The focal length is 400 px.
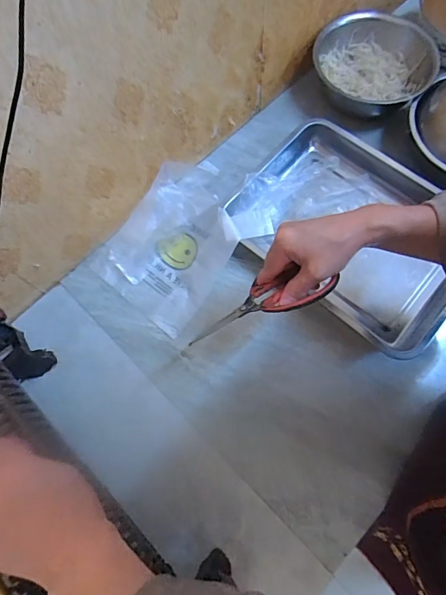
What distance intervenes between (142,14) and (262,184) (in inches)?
12.04

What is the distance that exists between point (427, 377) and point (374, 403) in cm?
8.9

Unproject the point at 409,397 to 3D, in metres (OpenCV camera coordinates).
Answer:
(0.280, 0.150, 0.592)

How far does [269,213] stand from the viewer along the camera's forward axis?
66.8 cm

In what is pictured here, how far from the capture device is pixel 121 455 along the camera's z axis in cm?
58.9

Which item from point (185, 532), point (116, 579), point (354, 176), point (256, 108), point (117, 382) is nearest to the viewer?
point (116, 579)

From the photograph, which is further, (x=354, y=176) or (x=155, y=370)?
(x=354, y=176)

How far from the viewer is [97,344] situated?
2.154ft

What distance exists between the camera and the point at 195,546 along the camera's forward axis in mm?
552

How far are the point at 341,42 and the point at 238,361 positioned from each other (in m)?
0.663

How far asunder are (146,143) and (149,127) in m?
0.026

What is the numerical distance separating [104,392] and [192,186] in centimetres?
38.8

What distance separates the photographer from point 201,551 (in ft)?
1.803

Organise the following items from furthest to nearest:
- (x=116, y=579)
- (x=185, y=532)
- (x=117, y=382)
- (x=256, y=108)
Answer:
(x=256, y=108), (x=117, y=382), (x=185, y=532), (x=116, y=579)

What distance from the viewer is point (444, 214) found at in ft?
1.356

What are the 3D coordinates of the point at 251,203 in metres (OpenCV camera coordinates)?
(0.049, -0.163, 0.687)

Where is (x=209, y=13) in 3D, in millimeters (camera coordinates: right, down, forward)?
(-19, -390, 542)

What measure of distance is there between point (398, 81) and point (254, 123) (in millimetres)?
300

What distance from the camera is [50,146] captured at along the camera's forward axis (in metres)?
0.506

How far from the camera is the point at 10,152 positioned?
0.470m

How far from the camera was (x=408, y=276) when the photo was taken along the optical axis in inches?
26.29

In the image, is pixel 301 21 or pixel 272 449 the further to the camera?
pixel 301 21

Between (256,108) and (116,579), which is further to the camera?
(256,108)
